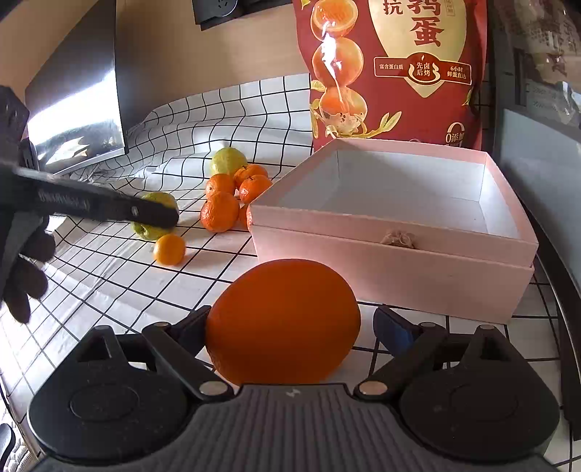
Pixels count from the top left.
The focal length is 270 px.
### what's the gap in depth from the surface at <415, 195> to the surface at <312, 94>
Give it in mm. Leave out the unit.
54

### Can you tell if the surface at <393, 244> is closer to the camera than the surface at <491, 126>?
yes

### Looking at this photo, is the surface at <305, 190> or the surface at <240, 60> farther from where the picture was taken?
surface at <240, 60>

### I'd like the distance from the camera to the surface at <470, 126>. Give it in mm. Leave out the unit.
248

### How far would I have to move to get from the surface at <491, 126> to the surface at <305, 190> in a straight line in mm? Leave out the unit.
272

